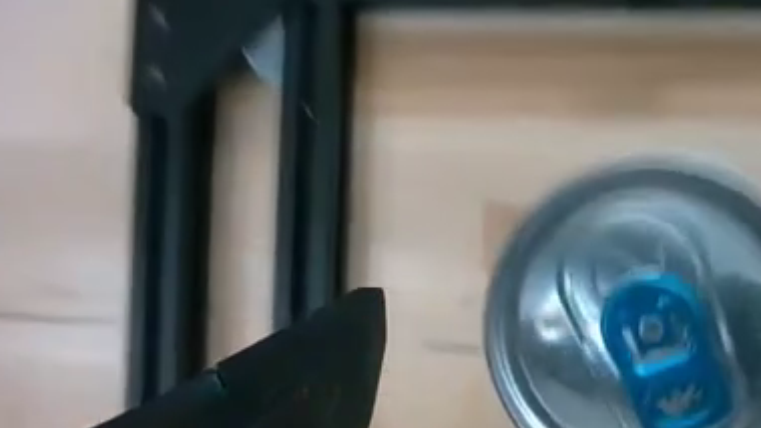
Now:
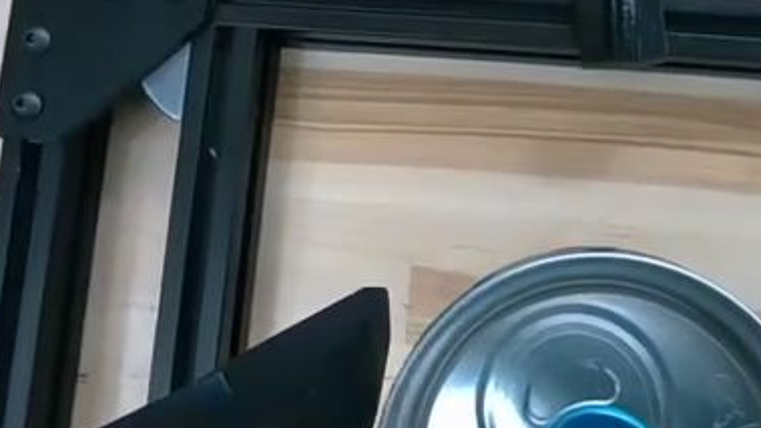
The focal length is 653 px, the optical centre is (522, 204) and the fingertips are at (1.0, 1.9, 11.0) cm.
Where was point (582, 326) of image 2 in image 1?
[635, 220]
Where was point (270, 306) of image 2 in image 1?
[366, 242]
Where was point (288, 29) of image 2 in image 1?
out of view
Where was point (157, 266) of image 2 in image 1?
[270, 215]
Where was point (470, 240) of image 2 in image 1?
[535, 172]
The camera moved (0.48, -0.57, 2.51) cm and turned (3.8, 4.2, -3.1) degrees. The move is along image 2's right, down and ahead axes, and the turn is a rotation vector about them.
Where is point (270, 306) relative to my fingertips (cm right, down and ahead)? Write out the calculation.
Match in image 1: (366, 242)
Lens distortion: small
Without the rotation = (366, 242) rotated by (-3.8, -4.2, 3.1) degrees = (310, 277)
Parallax in x = 310 − 270 = 40 px
Pixels from centre = 310 − 522 = -212 px
Depth = (focal length × move right − pixels from centre × move ahead) ÷ parallax = (653 × 0.48 − (-212) × 2.51) ÷ 40 = (313.44 − (-532.12)) ÷ 40 = 845.56 ÷ 40 = 21.1 cm
Right of the camera = (x − centre x) × depth ÷ focal length = (270 − 522) × 21.1 ÷ 653 = -8.1 cm
Down from the camera = (y − centre y) × depth ÷ focal length = (306 − 204) × 21.1 ÷ 653 = 3.3 cm
Offset = (right, down, depth) − fingertips = (-8.1, 3.3, 21.1) − (1.0, 1.9, 11.0) = (-9.1, 1.4, 10.1) cm
Between the fingers? no
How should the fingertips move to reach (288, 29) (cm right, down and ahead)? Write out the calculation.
Match in image 1: out of view, so can't triangulate
Depth by eye ≈ 20.0 cm
Right of the camera = (x − centre x) × depth ÷ focal length = (288 − 522) × 20.0 ÷ 653 = -7.2 cm
Down from the camera = (y − centre y) × depth ÷ focal length = (29 − 204) × 20.0 ÷ 653 = -5.4 cm
Offset = (right, down, depth) − fingertips = (-7.2, -5.4, 20.0) − (1.0, 1.9, 11.0) = (-8.2, -7.3, 9.0) cm
Between the fingers? no
